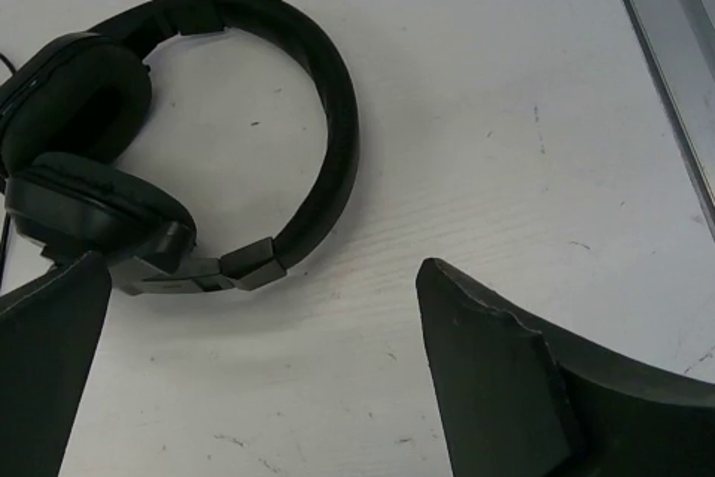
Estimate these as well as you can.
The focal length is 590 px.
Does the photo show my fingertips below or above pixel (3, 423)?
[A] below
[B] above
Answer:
[B]
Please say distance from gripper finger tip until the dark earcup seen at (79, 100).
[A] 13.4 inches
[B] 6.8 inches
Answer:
[B]
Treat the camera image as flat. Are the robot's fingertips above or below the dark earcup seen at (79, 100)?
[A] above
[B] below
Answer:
[B]
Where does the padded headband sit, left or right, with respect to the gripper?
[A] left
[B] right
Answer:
[A]
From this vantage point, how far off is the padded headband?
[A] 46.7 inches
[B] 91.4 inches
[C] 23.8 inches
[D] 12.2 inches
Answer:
[D]
